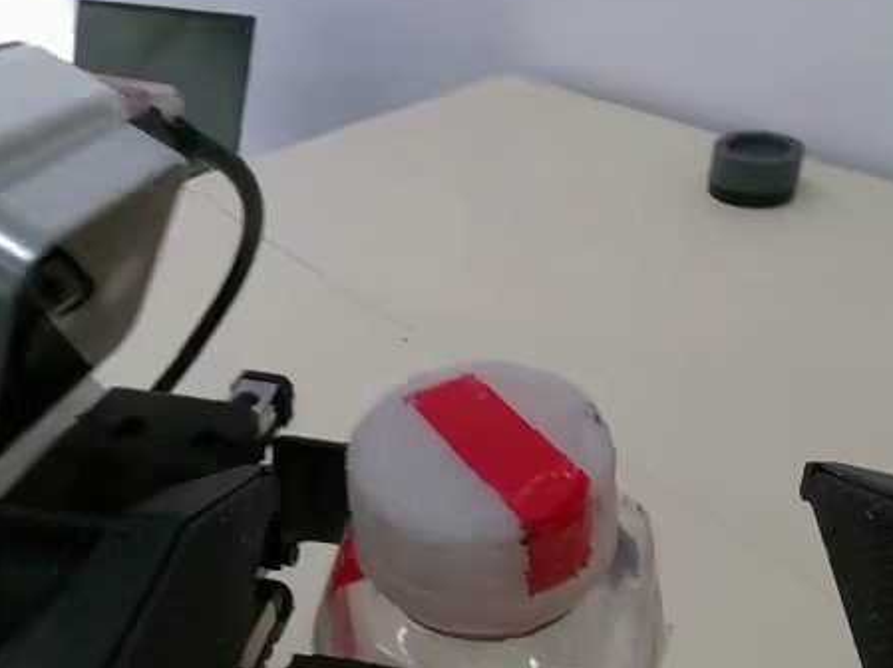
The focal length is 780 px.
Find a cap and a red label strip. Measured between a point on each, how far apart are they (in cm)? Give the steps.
Cap: at (482, 466), depth ≈ 10.0 cm
Red label strip: at (539, 484), depth ≈ 9.8 cm
Difference across the image ≈ 0.7 cm
Depth difference = 10.0 - 9.8 = 0.2 cm
Straight-line distance = √(difference across the image² + depth difference²) = √(0.7² + 0.2²) = 0.7 cm
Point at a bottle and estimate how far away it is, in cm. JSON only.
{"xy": [496, 569], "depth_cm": 9.7}
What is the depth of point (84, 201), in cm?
9.5
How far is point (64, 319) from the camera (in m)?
0.11
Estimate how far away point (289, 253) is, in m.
0.54
